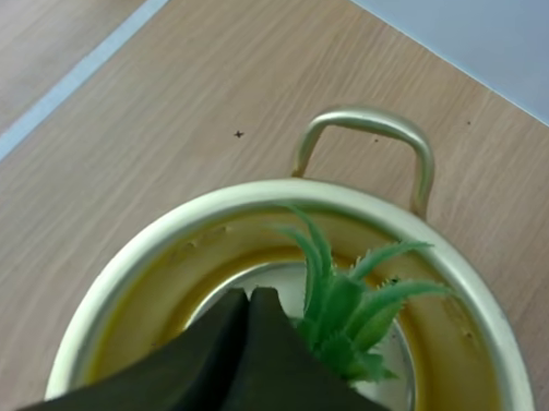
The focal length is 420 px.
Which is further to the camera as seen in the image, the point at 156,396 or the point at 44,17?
the point at 44,17

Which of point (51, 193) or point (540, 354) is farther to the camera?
point (51, 193)

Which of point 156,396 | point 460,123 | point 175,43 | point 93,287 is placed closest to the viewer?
point 156,396

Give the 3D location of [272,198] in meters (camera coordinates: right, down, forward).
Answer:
(-0.001, -0.003, 0.161)

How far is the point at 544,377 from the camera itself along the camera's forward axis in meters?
0.201

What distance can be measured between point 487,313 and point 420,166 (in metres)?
0.108

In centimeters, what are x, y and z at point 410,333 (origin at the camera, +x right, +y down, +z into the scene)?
(6.7, 6.2, 20.4)

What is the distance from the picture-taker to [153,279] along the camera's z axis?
0.563 ft

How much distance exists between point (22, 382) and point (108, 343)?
0.301 feet

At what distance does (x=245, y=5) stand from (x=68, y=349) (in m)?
0.223

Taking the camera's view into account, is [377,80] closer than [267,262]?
No

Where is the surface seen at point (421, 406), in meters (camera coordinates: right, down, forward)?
(0.070, 0.095, 0.198)

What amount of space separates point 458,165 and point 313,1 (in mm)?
140

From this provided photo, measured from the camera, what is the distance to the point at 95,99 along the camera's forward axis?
0.260m

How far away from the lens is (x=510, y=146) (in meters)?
0.234

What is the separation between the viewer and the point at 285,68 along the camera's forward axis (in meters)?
0.257

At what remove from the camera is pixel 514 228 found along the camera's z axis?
0.727ft

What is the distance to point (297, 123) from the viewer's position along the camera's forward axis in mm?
247

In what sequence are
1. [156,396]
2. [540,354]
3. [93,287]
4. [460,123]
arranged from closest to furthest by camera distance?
[156,396]
[93,287]
[540,354]
[460,123]

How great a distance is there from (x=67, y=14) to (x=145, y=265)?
0.208 m

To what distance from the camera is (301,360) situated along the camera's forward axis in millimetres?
77

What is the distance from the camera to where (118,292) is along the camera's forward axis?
0.156 metres

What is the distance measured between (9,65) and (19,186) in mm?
83
